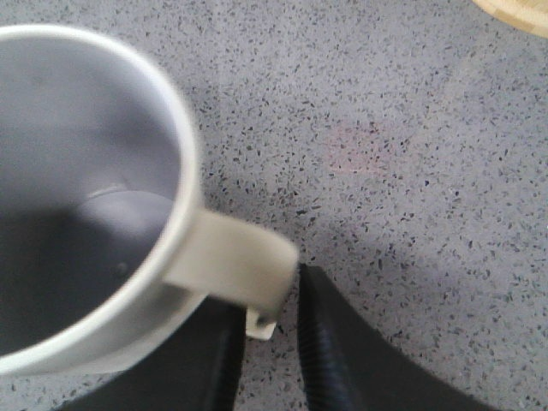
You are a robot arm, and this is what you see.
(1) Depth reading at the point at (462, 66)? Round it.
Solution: The camera is 0.24 meters from the point at (462, 66).
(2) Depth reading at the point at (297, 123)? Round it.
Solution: The camera is 0.22 meters from the point at (297, 123).
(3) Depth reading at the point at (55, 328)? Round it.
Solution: The camera is 0.17 meters from the point at (55, 328).
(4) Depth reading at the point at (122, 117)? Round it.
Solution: The camera is 0.14 meters from the point at (122, 117).
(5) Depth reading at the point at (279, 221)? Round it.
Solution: The camera is 0.20 meters from the point at (279, 221).
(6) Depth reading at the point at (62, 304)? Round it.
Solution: The camera is 0.17 meters from the point at (62, 304).
